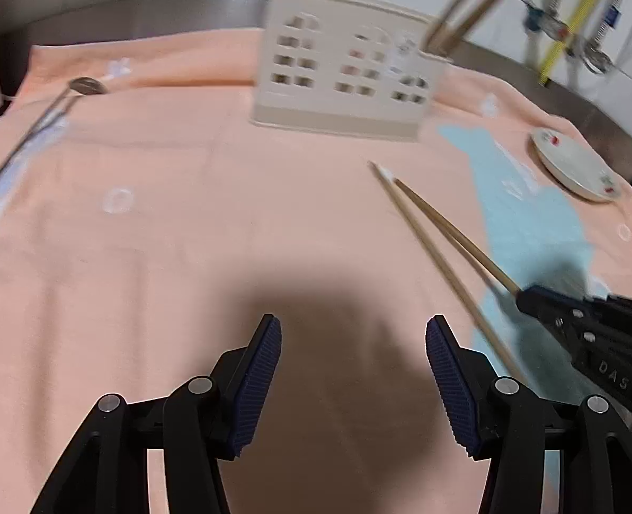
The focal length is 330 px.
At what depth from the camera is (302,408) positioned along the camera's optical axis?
6.06 inches

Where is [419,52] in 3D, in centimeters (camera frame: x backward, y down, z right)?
(-25.7, -19.6, 9.5)

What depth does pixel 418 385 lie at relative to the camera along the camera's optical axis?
170mm

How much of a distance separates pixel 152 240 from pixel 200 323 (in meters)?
0.071

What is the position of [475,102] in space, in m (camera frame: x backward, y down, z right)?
(-0.428, -0.244, 0.247)

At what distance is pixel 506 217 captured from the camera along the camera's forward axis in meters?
0.290

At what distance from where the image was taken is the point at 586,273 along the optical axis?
25.7 cm

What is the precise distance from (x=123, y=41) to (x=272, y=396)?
443 millimetres

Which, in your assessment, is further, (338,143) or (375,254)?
(338,143)

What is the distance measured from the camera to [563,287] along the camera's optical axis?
23.8cm

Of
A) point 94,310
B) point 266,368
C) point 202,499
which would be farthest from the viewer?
point 94,310

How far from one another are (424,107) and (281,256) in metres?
0.238

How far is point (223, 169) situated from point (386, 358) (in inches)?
7.55

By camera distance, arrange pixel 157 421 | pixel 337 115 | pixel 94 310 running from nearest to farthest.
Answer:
pixel 157 421, pixel 94 310, pixel 337 115

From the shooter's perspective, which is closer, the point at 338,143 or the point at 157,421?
the point at 157,421

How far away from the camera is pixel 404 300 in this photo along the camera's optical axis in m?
0.207

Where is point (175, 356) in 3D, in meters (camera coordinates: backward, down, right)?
(-0.158, 0.053, -0.076)

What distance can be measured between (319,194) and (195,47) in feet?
0.874

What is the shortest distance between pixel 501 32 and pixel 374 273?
46.1cm

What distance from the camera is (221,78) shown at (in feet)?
1.137

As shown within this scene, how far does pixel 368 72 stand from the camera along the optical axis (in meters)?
0.272

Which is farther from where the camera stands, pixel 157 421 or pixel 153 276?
pixel 153 276

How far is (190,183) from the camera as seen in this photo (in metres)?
0.240
